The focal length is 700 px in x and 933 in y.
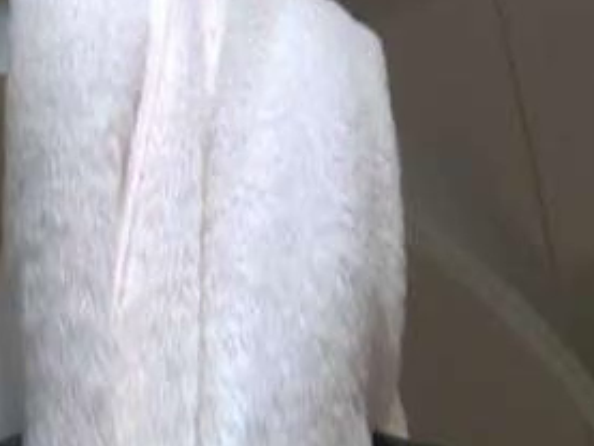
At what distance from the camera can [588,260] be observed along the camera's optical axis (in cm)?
88.6

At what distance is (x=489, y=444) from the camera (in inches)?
38.60

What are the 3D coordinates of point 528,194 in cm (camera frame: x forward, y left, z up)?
(84.5, -25.3, 2.5)

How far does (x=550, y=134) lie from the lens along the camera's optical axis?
32.16 inches

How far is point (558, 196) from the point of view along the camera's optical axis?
2.786 feet

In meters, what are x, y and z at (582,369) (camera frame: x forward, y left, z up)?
(0.445, -0.162, -0.064)

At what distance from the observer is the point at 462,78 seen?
0.783 meters

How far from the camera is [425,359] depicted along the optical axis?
35.95 inches

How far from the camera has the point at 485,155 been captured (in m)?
0.821

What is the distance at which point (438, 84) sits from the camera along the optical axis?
2.571 feet

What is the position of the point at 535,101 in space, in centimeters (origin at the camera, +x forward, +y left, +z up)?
(80.0, -24.6, 9.7)

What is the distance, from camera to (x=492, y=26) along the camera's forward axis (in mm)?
763
